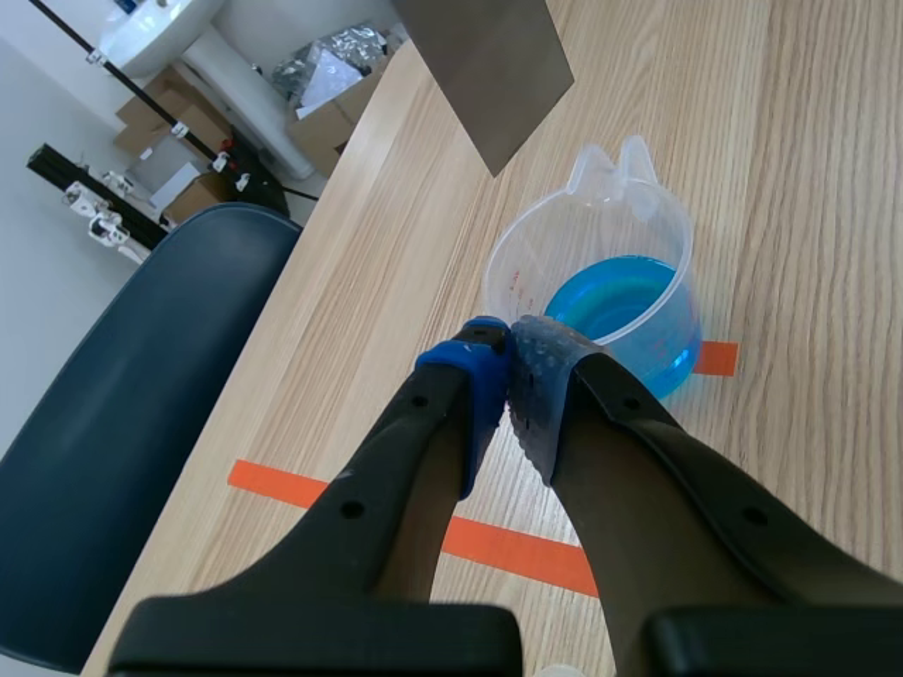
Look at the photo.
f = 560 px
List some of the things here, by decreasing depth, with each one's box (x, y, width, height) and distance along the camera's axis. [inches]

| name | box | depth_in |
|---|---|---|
| cardboard box | [286, 59, 102, 117] | 82.6 |
| cardboard box | [114, 68, 117, 90] | 81.2 |
| clear plastic bag | [271, 23, 116, 77] | 80.8 |
| cardboard box | [164, 172, 70, 52] | 79.8 |
| white pedestal sink | [99, 0, 214, 179] | 70.2 |
| dark blue chair | [0, 203, 301, 470] | 18.7 |
| clear plastic measuring cup | [483, 137, 218, 261] | 11.5 |
| orange tape strip | [229, 460, 368, 137] | 10.7 |
| orange tape strip | [694, 341, 45, 36] | 10.7 |

